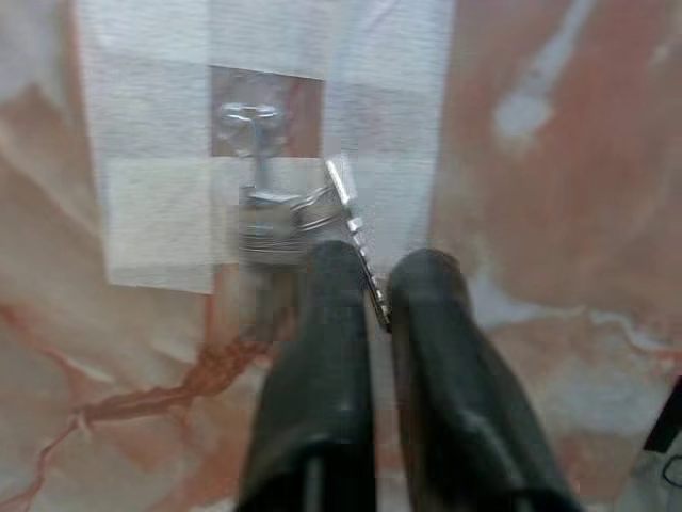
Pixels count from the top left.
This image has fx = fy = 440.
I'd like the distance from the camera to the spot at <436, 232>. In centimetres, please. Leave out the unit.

13.0

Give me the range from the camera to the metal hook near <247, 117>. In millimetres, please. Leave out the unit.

114

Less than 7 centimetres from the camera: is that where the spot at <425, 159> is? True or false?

False

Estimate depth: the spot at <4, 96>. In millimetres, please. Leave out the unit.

108

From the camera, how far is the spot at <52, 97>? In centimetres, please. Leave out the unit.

10.9

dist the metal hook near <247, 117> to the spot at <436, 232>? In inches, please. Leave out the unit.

2.5

